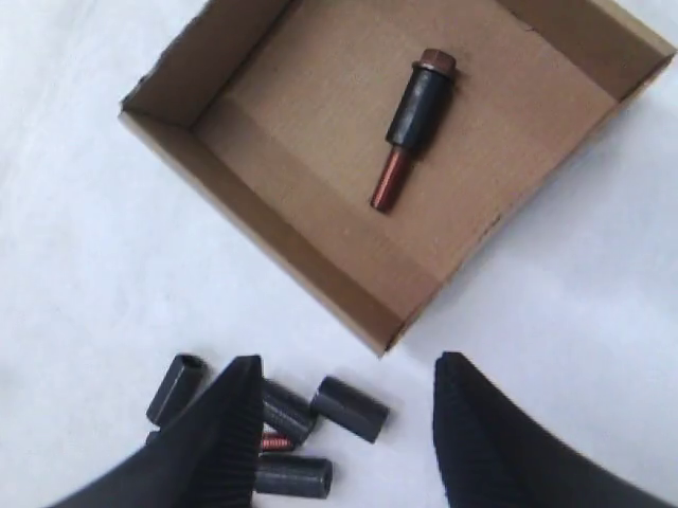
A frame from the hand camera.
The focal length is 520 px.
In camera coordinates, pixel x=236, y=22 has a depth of 24.0 centimetres.
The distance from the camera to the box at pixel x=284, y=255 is 21.0 centimetres.
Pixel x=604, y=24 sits 19.1 centimetres from the camera.
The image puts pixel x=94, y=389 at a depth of 28.9 centimetres.
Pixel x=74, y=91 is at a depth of 29.0 centimetres.
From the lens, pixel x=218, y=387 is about 9.9 centimetres away.
